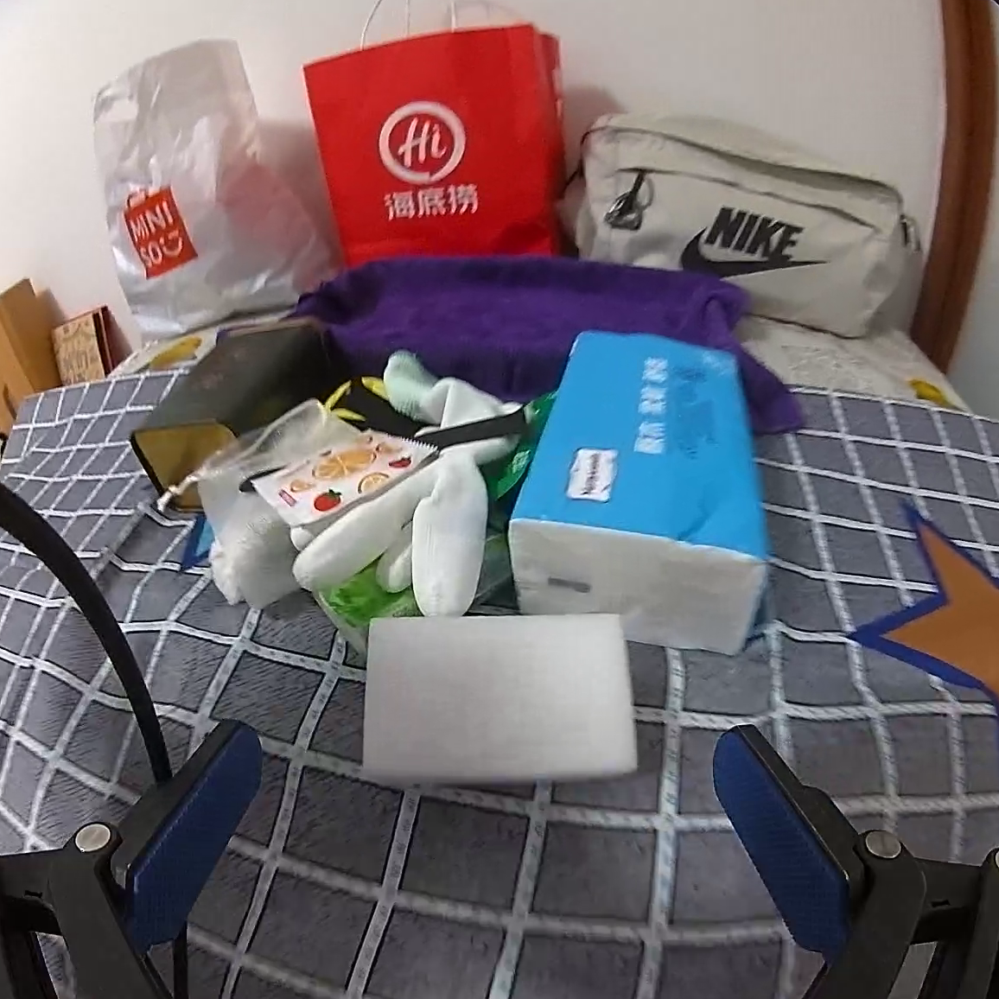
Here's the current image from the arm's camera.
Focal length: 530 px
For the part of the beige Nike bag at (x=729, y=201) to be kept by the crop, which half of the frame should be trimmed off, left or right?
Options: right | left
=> left
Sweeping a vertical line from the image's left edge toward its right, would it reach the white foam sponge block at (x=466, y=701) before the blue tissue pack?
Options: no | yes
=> yes
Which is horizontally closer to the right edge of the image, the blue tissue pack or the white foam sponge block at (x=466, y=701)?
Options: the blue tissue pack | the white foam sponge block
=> the blue tissue pack
